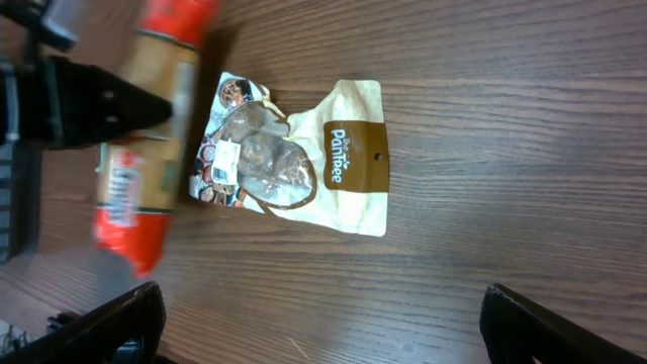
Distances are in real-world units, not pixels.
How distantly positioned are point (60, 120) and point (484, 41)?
363mm

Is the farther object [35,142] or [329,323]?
[329,323]

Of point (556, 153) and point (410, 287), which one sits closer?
point (556, 153)

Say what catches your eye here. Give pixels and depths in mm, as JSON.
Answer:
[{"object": "orange-ended packet", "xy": [131, 192], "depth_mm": 336}, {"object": "white sticker", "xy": [224, 157], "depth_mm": 362}, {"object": "cream pouch", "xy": [355, 101], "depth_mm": 316}]

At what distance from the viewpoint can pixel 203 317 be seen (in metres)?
0.422

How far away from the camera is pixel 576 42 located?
26.4 centimetres

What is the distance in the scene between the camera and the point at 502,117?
28.5cm

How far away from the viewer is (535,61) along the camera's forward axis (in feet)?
0.905

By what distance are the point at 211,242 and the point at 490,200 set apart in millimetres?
321

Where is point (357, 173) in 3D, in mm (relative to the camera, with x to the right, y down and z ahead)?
(35, -7, 308)

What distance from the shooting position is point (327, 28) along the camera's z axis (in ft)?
1.159

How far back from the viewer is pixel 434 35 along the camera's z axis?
309mm

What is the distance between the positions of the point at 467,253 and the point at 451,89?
0.151 meters

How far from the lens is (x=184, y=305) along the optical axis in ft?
1.428

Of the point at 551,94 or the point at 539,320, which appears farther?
the point at 551,94

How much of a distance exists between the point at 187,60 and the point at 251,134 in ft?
0.366

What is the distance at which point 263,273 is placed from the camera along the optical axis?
1.262 ft

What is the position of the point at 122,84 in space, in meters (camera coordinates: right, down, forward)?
(-0.182, -0.088, 0.299)
